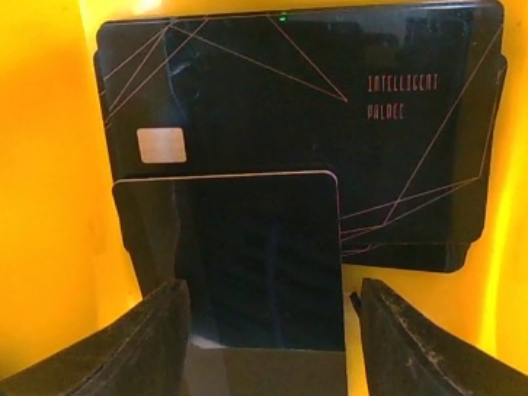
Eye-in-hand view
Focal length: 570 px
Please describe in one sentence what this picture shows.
Two dark gripper fingers are positioned at the bottom of the view, near a plain dark panel and black card-like items decorated with thin coppery lines, all against a bright yellow surface.
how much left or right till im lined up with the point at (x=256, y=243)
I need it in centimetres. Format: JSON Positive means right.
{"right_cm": -0.4}
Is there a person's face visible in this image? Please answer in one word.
No
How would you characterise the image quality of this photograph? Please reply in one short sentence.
The image is somewhat soft and grainy, with strongly saturated yellow tones.
